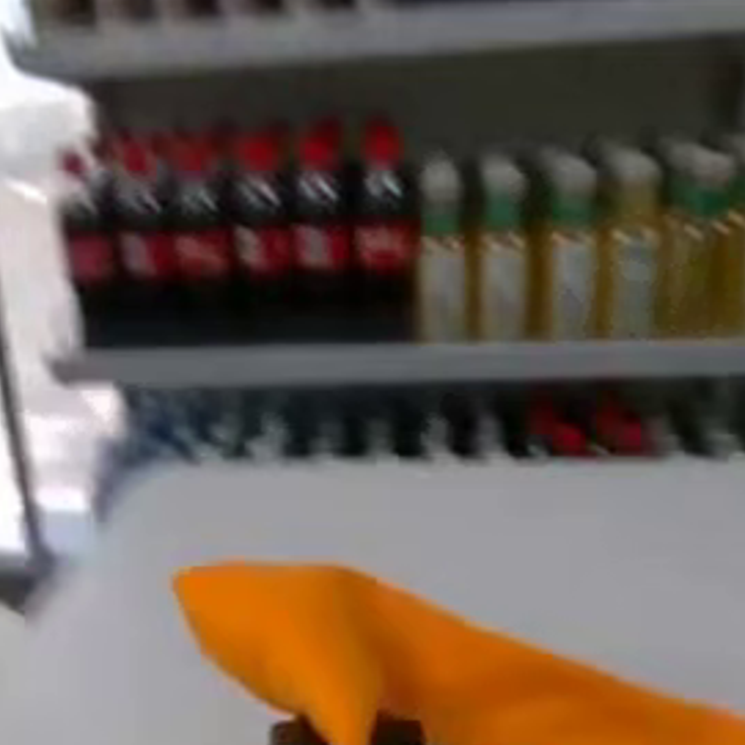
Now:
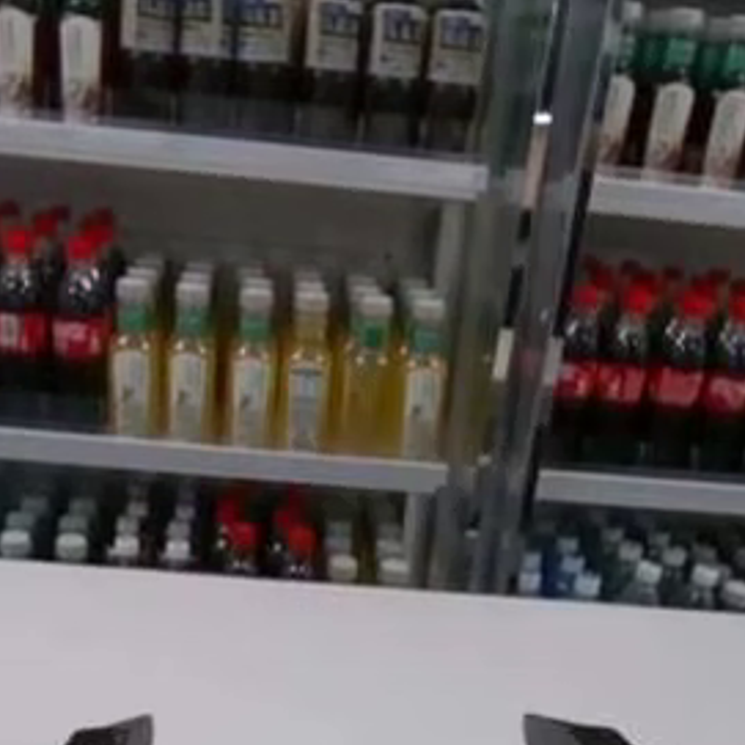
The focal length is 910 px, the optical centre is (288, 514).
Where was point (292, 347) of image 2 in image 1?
[616, 226]
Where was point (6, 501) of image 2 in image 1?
[305, 428]
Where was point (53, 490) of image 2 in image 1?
[346, 414]
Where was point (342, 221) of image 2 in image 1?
[632, 85]
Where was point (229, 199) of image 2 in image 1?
[505, 80]
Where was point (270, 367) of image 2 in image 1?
[593, 250]
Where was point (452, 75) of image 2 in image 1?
out of view
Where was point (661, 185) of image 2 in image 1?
out of view
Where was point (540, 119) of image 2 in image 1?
out of view
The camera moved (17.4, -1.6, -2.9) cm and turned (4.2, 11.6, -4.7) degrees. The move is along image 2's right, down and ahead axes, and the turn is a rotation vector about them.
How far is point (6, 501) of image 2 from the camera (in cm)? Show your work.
Match in image 1: (305, 428)
Lens distortion: small
Without the rotation = (305, 428) rotated by (-4.2, -11.6, 4.7) degrees = (124, 488)
Shift in x = 124 - 6 = 118 px
Pixels from centre = 124 - 288 = -164 px
Depth = (focal length * move right - pixels from centre * move ahead) / shift = (910 * 17.4 - (-164) * (-2.9)) / 118 = (15834 - 475.6) / 118 = 15358.4 / 118 = 130.2 cm
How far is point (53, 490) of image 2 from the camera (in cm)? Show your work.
Match in image 1: (346, 414)
Lens distortion: small
Without the rotation = (346, 414) rotated by (-4.2, -11.6, 4.7) degrees = (166, 478)
Shift in x = 166 - 53 = 113 px
Pixels from centre = 166 - 288 = -122 px
Depth = (focal length * move right - pixels from centre * move ahead) / shift = (910 * 17.4 - (-122) * (-2.9)) / 113 = (15834 - 353.8) / 113 = 15480.2 / 113 = 137.0 cm
